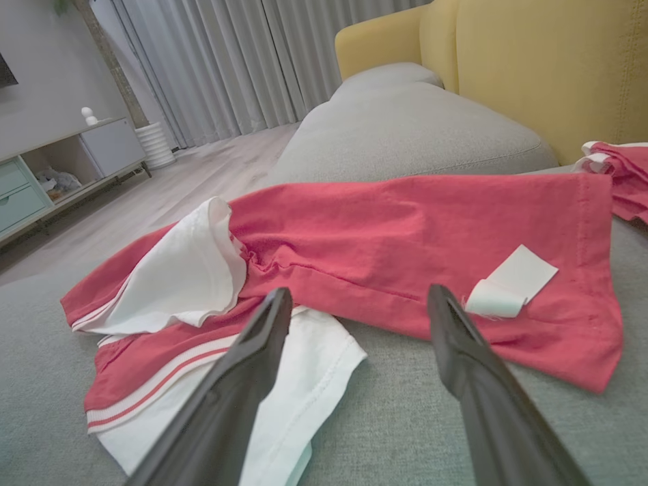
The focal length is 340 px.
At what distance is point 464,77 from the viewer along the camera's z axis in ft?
4.028

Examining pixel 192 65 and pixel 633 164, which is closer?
pixel 633 164

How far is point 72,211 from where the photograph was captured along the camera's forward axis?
261.2 centimetres

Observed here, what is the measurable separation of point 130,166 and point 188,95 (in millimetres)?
1268

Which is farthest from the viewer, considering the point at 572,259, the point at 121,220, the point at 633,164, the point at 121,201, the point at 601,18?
the point at 121,201

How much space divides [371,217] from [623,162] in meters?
0.188

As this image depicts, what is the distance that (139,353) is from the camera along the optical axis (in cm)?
21.4

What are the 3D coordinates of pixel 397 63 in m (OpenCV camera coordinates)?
(0.499, -1.217, 2.327)

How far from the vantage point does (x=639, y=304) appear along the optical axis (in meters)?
0.163

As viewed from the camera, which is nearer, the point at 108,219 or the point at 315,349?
the point at 315,349

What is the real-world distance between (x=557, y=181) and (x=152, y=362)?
26.4 centimetres

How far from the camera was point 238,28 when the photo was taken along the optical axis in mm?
3256

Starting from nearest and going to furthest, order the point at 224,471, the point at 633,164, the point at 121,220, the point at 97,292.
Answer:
the point at 224,471, the point at 633,164, the point at 97,292, the point at 121,220

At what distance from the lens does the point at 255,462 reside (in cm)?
14.4

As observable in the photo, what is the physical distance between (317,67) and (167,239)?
3475mm

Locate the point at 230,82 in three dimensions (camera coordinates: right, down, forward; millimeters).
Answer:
(-903, -1559, 3492)

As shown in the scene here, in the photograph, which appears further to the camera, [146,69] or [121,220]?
[146,69]

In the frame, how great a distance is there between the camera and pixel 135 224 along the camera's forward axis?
1885mm

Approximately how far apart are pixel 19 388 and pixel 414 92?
3.612 ft

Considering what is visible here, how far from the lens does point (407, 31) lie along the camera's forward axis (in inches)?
90.92

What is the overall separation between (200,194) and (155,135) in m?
1.398

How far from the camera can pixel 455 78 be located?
142.1cm

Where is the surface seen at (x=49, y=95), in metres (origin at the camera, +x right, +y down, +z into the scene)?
(-1.917, -1.032, 2.536)
